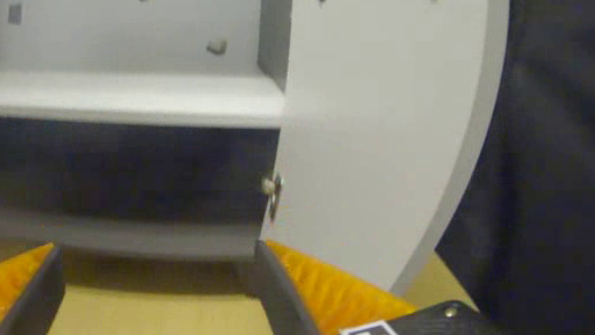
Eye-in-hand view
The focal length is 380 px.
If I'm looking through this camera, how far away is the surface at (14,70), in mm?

443 mm

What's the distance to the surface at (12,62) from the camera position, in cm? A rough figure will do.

49 cm

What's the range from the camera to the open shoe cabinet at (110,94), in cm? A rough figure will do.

41 cm

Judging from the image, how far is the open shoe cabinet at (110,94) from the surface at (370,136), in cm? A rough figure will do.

33 cm

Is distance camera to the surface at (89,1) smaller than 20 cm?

no

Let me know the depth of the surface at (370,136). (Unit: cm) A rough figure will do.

25 cm

